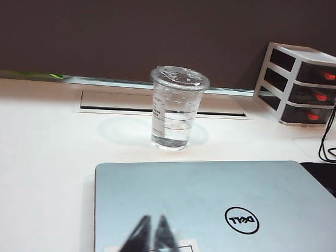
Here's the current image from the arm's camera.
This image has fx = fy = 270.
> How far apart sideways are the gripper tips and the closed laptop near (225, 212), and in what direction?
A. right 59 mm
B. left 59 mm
A
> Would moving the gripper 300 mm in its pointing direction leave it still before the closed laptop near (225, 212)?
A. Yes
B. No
B
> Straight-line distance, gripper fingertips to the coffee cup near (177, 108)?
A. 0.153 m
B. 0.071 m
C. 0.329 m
C
